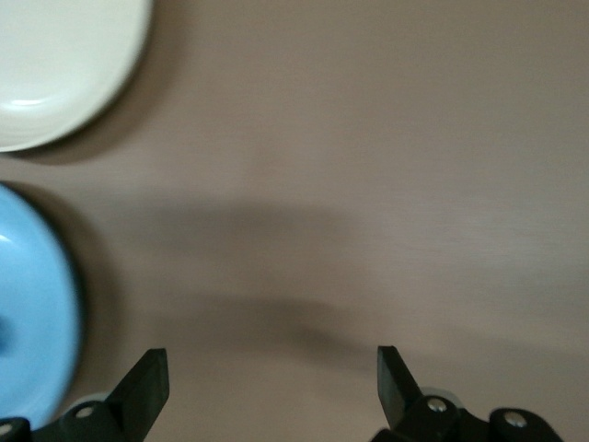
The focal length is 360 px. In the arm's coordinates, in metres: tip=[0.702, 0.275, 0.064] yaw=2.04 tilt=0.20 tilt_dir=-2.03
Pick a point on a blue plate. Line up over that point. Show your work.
Blue plate: at (40, 299)
Going straight down, the gripper lands at: (292, 319)
Error right in the image ≈ -0.168 m
Error up in the image ≈ 0.013 m
Image right, in the arm's axes = (cos(yaw), sin(yaw)) = (cos(2.04), sin(2.04)) = (-0.452, 0.892)
Image up, in the arm's axes = (-sin(yaw), cos(yaw)) = (-0.892, -0.452)
Move = error right × image right + error up × image up = -0.168 × (-0.452, 0.892) + 0.013 × (-0.892, -0.452) = (0.064, -0.156) m
New position = tip + move = (0.702, 0.275) + (0.064, -0.156) = (0.766, 0.119) m
Length of the move = √(0.064² + (-0.156)²) = 0.169 m
Lined up before moving (within 0.02 m)? 0.169 ≥ 0.02, so no
